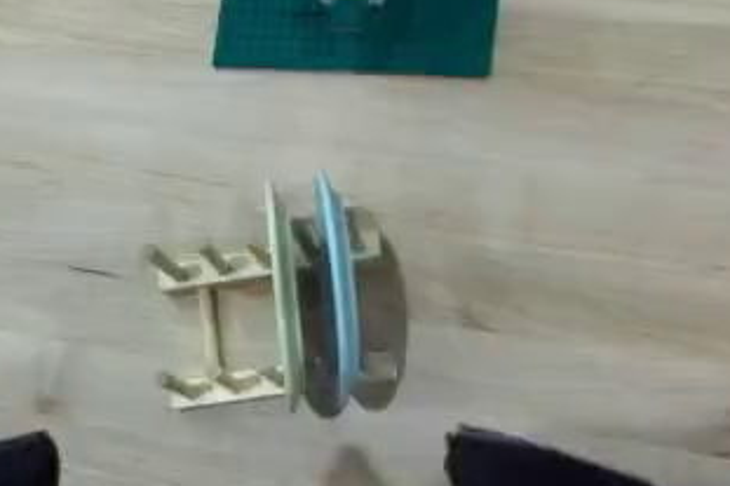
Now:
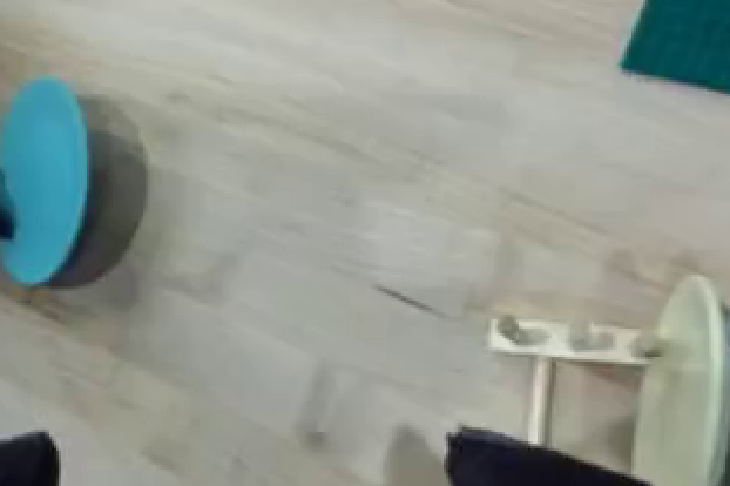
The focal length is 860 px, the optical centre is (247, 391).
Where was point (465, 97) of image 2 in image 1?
[106, 108]
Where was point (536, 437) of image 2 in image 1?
[213, 352]
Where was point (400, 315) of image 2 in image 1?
[92, 286]
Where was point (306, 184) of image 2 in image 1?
out of view
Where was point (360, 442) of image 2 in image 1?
[82, 396]
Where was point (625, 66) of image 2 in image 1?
[215, 64]
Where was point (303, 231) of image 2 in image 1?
[2, 237]
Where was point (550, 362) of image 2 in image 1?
[209, 291]
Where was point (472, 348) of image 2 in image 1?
[152, 296]
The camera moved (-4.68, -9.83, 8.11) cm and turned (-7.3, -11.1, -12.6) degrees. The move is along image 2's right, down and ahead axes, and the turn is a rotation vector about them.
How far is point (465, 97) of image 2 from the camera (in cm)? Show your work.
Same point in image 1: (106, 108)
Lens distortion: small
Without the rotation = (106, 108) rotated by (7.3, 11.1, 12.6) degrees = (350, -24)
Shift in y = -24 - 97 = -121 px
Pixels from centre = -24 - 391 = -415 px
Depth = (focal length * move down - pixels from centre * move ahead) / shift = (860 * (-9.83) - (-415) * 8.11) / (-121) = (-8453.8 - (-3365.65)) / (-121) = -5088.15 / (-121) = 42.1 cm
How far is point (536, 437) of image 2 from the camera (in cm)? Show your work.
Same point in image 1: (213, 352)
Lens distortion: small
Without the rotation = (213, 352) rotated by (7.3, 11.1, 12.6) degrees = (402, 252)
Shift in y = 252 - 437 = -185 px
Pixels from centre = 252 - 391 = -139 px
Depth = (focal length * move down - pixels from centre * move ahead) / shift = (860 * (-9.83) - (-139) * 8.11) / (-185) = (-8453.8 - (-1127.29)) / (-185) = -7326.51 / (-185) = 39.6 cm
